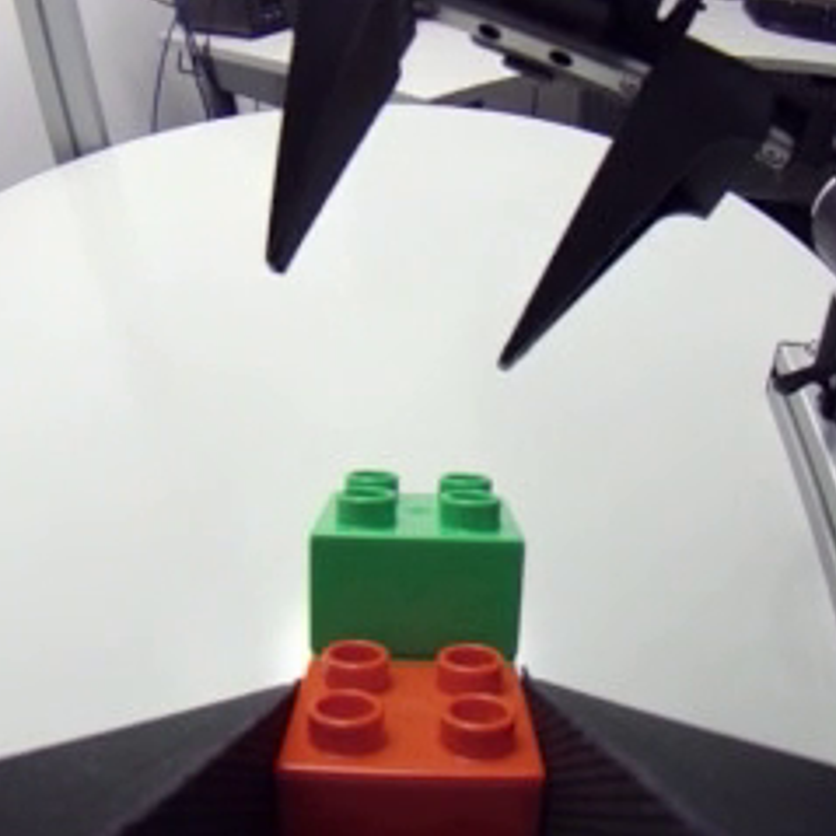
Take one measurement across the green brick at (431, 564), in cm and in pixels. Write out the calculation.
Real span ≈ 3.2 cm
Opposite edges: (309, 564), (522, 564)
Span in pixels = 522 − 309 = 213 px
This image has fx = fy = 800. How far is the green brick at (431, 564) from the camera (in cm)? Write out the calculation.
Depth = focal length × real span / span in pixels = 800 × 3.2 / 213 = 12.0 cm
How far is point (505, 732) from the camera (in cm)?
9.0
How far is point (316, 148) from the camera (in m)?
0.170
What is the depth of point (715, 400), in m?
0.441
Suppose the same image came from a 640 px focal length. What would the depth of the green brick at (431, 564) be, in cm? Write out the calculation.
Depth = focal length × real span / span in pixels = 640 × 3.2 / 213 = 9.6 cm
